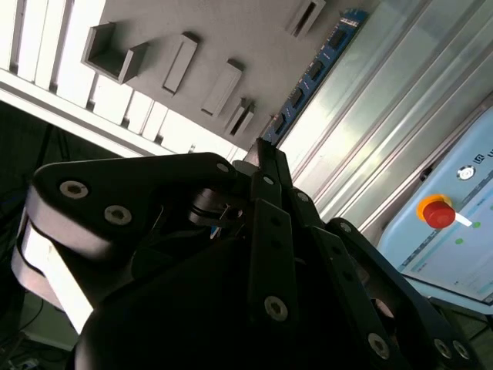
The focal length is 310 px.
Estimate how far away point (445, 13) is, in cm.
26.8
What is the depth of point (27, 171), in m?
1.331
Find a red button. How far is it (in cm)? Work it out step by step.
Position in the image: (439, 213)
Opposite edges: (433, 201), (445, 226)
Size in pixels = √((445 - 433)² + (226 - 201)²) = 28 px
Physical size ≈ 2.9 cm
Distance = focal length × physical size / size in pixels = 310 × 2.9 / 28 = 32.1 cm
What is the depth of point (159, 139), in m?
0.347
